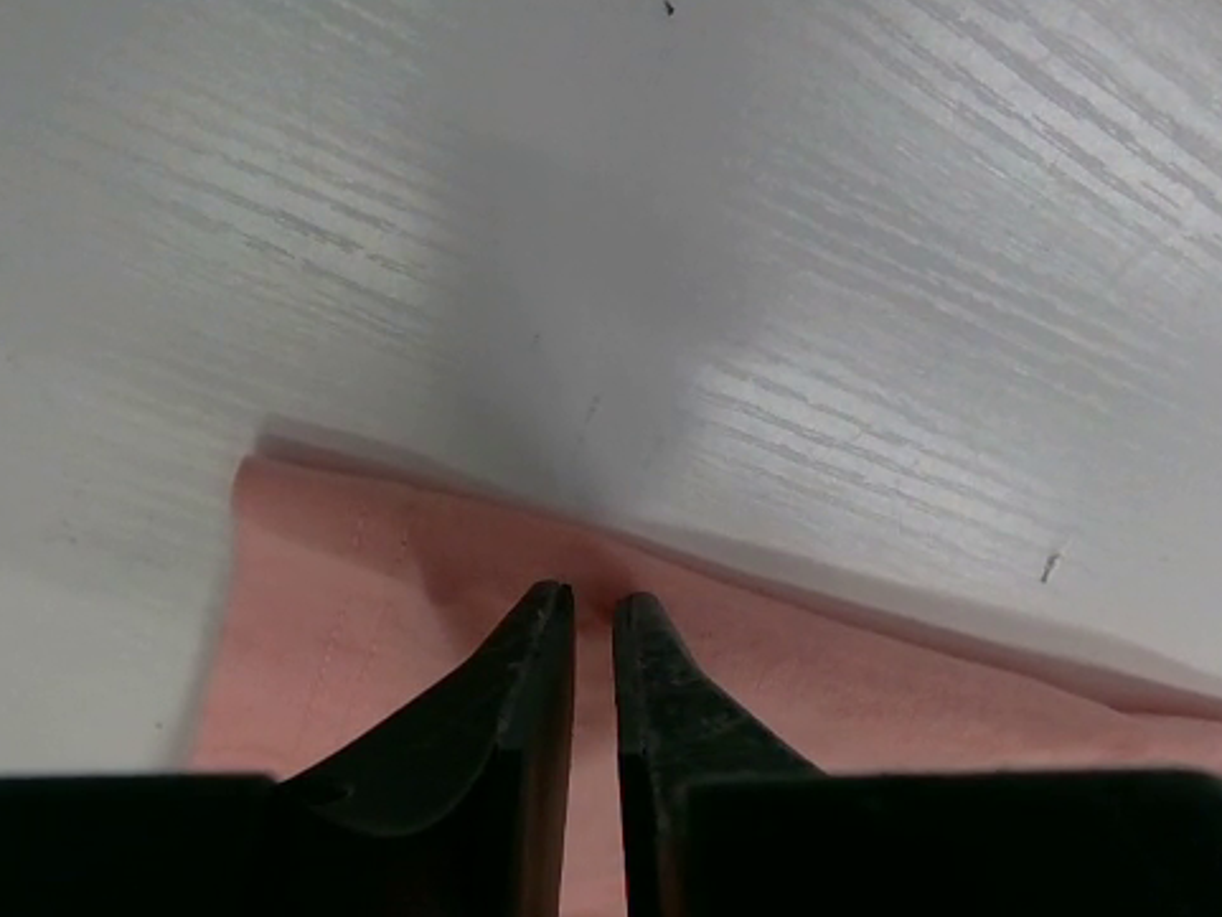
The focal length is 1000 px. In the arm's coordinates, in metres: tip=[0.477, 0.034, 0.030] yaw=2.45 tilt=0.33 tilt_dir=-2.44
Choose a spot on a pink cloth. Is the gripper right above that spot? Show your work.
Pink cloth: pixel (372, 582)
Spot straight below the gripper: (596, 562)
Error right in the picture ≈ -0.035 m
Error up in the picture ≈ -0.003 m
Picture right, in the arm's axes = (cos(yaw), sin(yaw)) = (cos(2.45), sin(2.45)) = (-0.770, 0.638)
Picture up, in the arm's axes = (-sin(yaw), cos(yaw)) = (-0.638, -0.770)
Move = error right × picture right + error up × picture up = -0.035 × (-0.770, 0.638) + (-0.003) × (-0.638, -0.770) = (0.029, -0.020) m
Goal = tip + move = (0.477, 0.034) + (0.029, -0.020) = (0.506, 0.014) m
Distance to move = √(0.029² + (-0.020)²) = 0.035 m
Lined up (within 0.02 m)? 0.035 ≥ 0.02, so no
